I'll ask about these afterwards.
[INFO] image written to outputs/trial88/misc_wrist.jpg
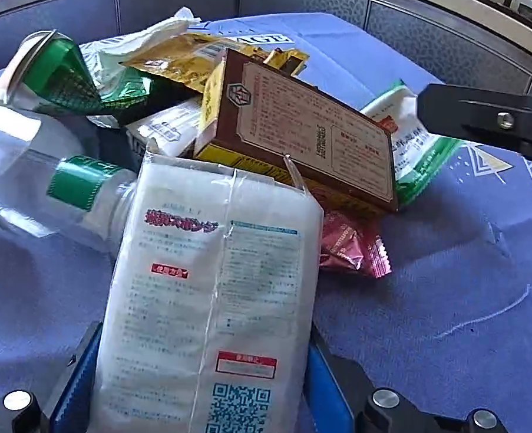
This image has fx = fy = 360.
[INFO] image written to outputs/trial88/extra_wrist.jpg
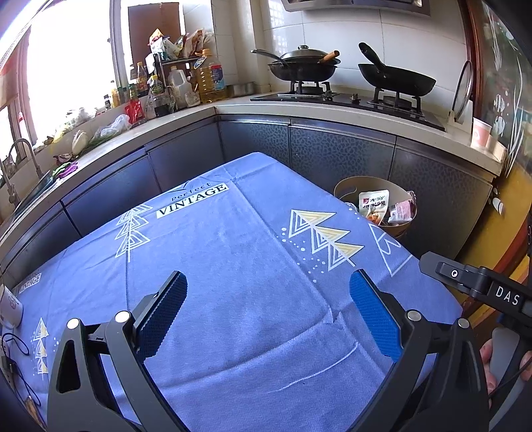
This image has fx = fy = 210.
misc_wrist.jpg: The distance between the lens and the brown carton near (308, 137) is 18.2 centimeters.
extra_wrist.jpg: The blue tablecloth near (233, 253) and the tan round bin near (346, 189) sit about 36.1 centimeters from each other.
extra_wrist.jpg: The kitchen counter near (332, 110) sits 54.0 centimeters from the camera.
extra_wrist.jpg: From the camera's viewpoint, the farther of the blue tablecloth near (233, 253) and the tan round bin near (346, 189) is the tan round bin.
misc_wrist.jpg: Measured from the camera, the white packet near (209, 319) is 9.8 centimeters away.
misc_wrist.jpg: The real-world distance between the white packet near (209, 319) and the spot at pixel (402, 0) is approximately 77.6 centimeters.
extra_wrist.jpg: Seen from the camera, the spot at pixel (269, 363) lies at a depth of 18.6 centimeters.
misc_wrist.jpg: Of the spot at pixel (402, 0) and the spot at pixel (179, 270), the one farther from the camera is the spot at pixel (402, 0).
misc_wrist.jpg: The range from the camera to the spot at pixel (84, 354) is 8.5 centimeters.
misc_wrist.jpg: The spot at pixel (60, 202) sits 14.9 centimeters from the camera.
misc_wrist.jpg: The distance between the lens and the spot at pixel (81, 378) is 7.8 centimeters.
